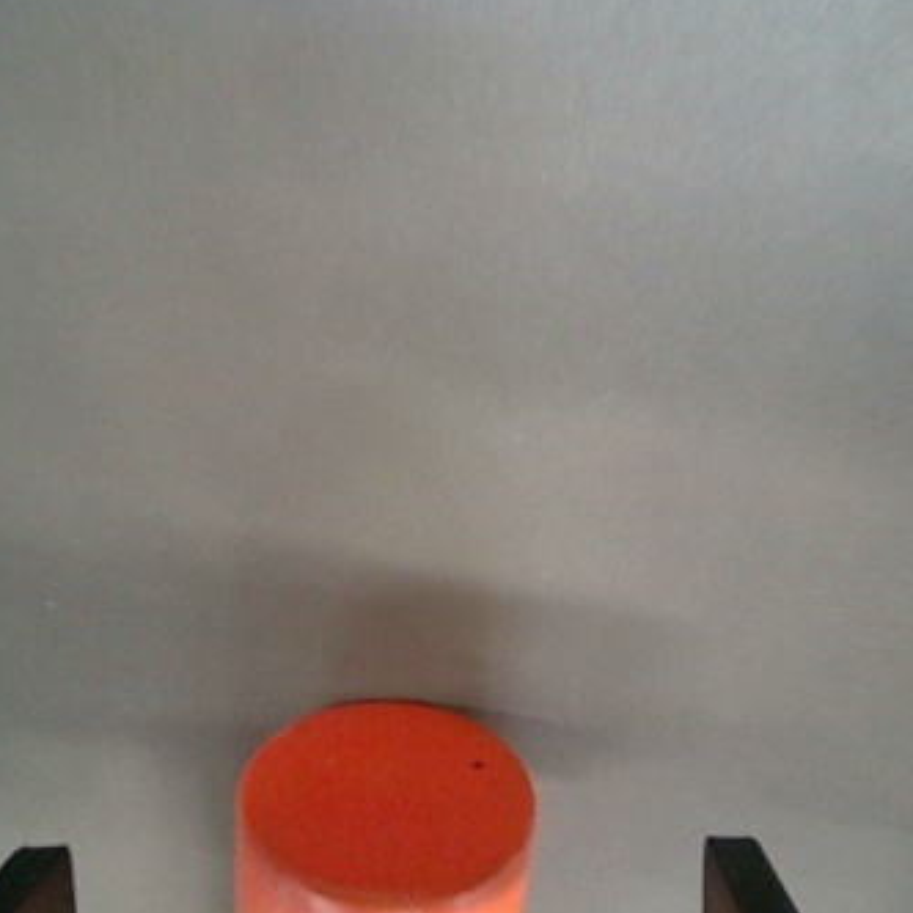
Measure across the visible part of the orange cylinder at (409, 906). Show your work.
True size ≈ 4.3 cm
Edges: (235, 906), (523, 906)
Size in the image = 523 - 235 = 288 px
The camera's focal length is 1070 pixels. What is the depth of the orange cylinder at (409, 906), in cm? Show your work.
Distance from the camera = focal length × true size / size in the image = 1070 × 4.3 / 288 = 16.0 cm
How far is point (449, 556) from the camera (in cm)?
17.1
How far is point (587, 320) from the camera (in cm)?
15.5
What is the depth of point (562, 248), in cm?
15.0
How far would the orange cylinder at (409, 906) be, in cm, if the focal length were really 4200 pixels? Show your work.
Distance from the camera = focal length × true size / size in the image = 4200 × 4.3 / 288 = 62.7 cm
